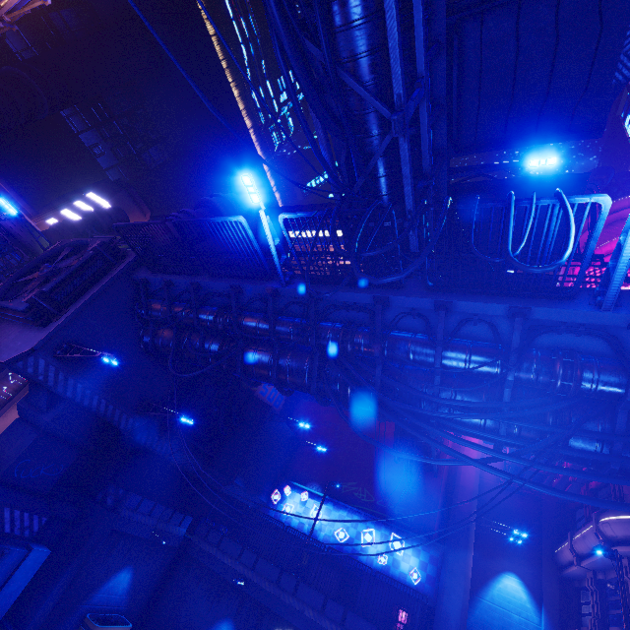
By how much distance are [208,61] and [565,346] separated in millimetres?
91268

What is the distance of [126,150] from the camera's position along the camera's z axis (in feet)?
245

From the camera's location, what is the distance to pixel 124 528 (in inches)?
571

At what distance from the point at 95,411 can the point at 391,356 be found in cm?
1261

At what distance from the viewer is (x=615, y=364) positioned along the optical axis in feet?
20.7

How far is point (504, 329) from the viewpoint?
7387 mm

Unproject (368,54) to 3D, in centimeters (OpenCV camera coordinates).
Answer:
(106, -513, 621)

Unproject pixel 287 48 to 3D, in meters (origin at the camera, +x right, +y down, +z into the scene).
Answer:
(-0.41, -4.02, 4.75)

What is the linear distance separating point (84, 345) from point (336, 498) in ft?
66.2

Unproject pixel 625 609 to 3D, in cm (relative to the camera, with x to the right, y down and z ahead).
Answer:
(840, 798, 852)

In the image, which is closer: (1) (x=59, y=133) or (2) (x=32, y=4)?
(2) (x=32, y=4)

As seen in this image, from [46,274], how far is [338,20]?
44.6 ft

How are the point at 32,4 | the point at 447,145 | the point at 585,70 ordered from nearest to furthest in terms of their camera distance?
the point at 585,70, the point at 447,145, the point at 32,4

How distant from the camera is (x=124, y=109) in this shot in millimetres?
71938

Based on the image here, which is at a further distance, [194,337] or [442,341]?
[194,337]

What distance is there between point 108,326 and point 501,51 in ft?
53.2

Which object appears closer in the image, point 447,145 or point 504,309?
point 504,309

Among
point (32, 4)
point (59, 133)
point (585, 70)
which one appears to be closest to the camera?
point (585, 70)

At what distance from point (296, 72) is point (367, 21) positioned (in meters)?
2.20

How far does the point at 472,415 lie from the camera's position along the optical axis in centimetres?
708

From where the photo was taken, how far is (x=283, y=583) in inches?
606

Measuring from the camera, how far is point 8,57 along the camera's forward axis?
200 feet

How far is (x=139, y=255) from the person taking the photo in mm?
12336
